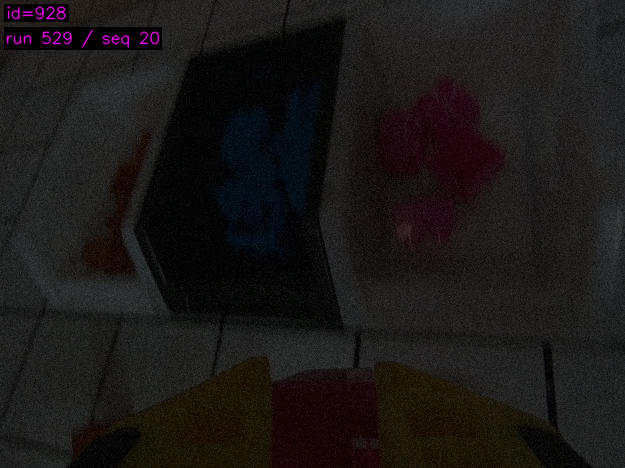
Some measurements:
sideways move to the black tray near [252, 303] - Left: 4.0 centimetres.
